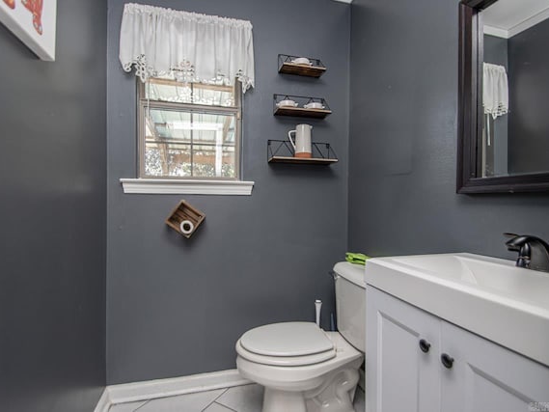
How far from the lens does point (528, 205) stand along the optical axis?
955 mm

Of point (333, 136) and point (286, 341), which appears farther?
point (333, 136)

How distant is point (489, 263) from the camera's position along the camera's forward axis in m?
0.95

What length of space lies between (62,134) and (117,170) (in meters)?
0.59

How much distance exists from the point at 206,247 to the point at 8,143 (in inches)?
44.9

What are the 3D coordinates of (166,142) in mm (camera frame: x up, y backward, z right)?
(399, -1744, -677)

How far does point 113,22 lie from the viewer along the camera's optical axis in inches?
63.0

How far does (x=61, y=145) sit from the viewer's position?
1050 millimetres

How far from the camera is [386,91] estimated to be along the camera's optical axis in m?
1.64

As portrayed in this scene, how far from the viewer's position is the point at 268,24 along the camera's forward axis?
72.7 inches

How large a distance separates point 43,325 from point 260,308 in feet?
3.86

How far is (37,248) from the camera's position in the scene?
88 centimetres

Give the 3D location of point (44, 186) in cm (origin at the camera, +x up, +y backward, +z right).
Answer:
(7, -93, -77)

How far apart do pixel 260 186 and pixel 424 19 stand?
1.21 meters

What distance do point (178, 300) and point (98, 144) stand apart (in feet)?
3.29

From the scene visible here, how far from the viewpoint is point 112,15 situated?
5.24 feet

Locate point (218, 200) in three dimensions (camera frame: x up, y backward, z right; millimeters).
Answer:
(37, -1768, -354)

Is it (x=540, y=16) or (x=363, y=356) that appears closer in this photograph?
(x=540, y=16)

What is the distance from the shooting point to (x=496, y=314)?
23.0 inches

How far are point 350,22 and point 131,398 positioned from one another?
2800mm

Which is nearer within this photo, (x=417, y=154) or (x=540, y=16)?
(x=540, y=16)

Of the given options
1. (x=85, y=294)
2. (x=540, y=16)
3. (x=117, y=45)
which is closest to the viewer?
(x=540, y=16)

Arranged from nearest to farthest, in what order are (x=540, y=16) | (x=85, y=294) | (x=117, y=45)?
(x=540, y=16) < (x=85, y=294) < (x=117, y=45)
